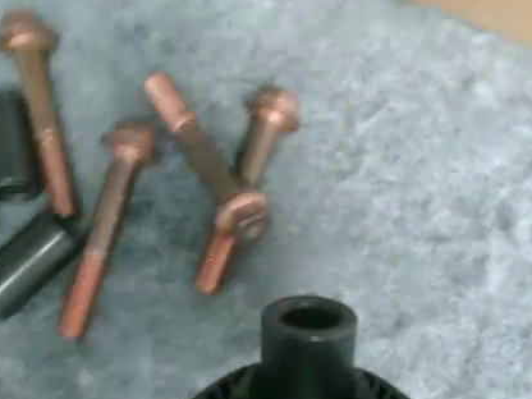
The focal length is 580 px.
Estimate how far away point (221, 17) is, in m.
0.22
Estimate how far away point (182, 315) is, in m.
0.20
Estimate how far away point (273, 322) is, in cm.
11.8
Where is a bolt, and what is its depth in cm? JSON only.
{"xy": [129, 141], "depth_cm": 19.4}
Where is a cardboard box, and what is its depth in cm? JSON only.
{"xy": [530, 5], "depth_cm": 20.3}
